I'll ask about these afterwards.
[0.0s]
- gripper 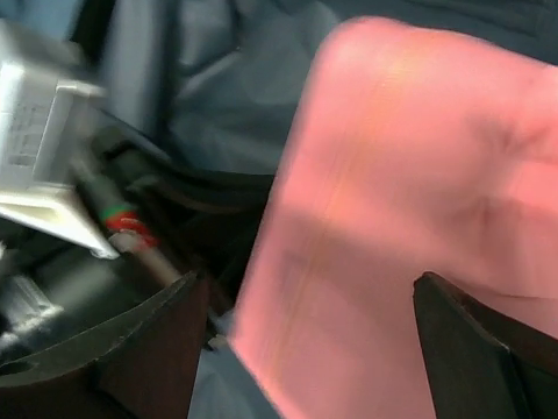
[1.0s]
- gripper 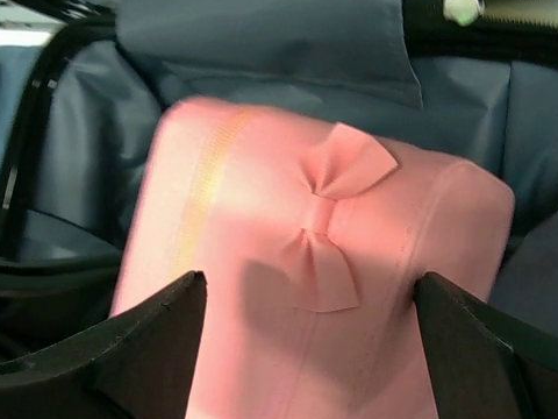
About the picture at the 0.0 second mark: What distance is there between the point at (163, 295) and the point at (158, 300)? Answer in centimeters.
0.5cm
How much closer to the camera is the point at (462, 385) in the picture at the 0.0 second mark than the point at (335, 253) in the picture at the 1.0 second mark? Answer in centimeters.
7.0cm
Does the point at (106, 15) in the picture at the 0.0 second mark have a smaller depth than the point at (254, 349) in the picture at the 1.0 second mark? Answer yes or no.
No
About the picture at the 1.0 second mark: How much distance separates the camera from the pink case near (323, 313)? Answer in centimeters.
17.3cm
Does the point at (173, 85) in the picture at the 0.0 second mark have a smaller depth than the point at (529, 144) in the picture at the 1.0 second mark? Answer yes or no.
No
